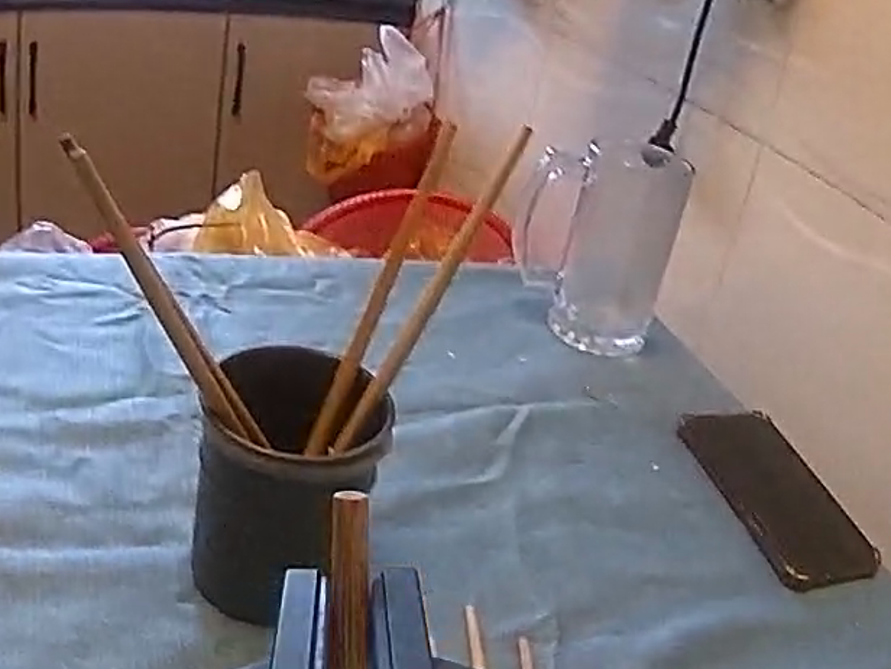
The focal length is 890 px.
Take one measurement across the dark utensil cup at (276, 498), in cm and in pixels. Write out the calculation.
Physical size ≈ 12.4 cm
Edges: (240, 620), (321, 353)
Size in pixels = sqrt((321 - 240)^2 + (620 - 353)^2) = 279 px
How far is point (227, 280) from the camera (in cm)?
65.8
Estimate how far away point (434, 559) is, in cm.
43.9
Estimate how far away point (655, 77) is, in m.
0.878
